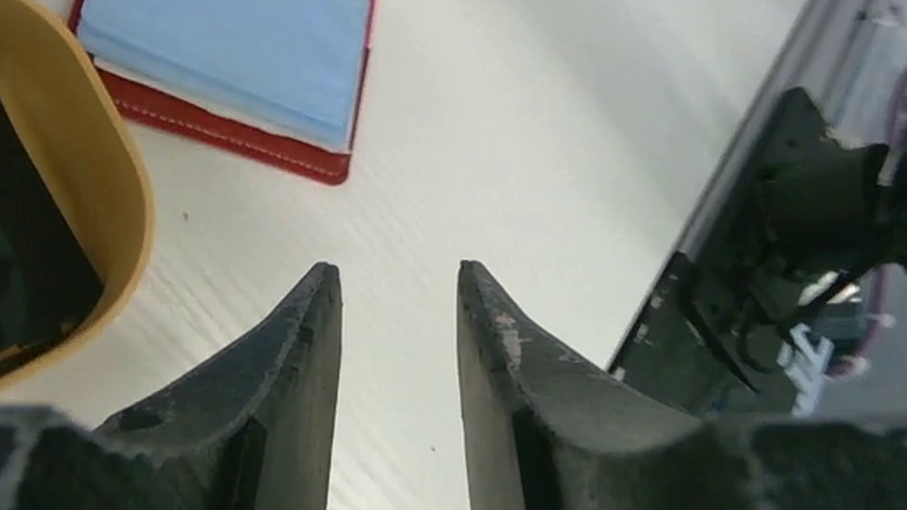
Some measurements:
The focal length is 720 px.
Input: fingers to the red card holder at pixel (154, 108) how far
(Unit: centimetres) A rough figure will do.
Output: It's 12 cm.
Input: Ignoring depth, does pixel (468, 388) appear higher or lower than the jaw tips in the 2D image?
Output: In the 2D image, pixel (468, 388) appears lower than the jaw tips.
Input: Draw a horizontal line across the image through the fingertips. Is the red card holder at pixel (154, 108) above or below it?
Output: The red card holder at pixel (154, 108) appears above the fingertips in the image.
